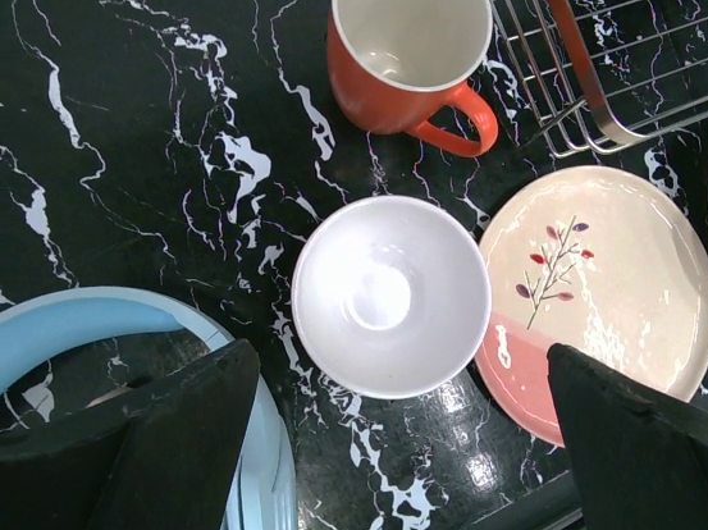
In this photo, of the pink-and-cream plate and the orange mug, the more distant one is the pink-and-cream plate.
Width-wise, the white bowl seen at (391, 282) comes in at 5 in.
